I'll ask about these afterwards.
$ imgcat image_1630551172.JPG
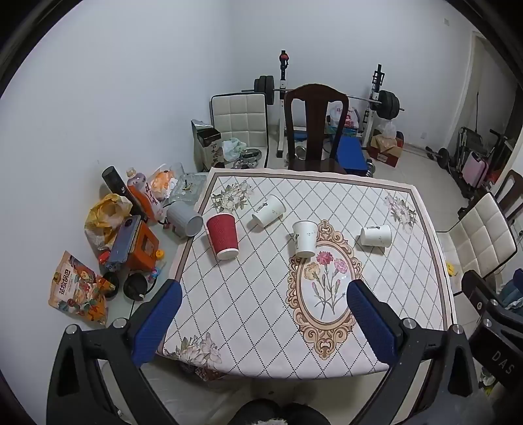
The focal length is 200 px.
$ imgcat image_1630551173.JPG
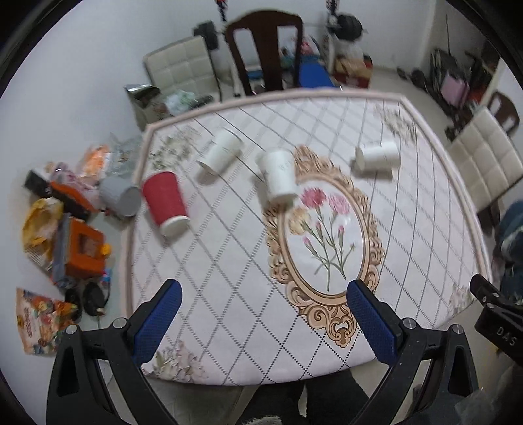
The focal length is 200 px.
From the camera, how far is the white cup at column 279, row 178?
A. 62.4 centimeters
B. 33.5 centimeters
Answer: B. 33.5 centimeters
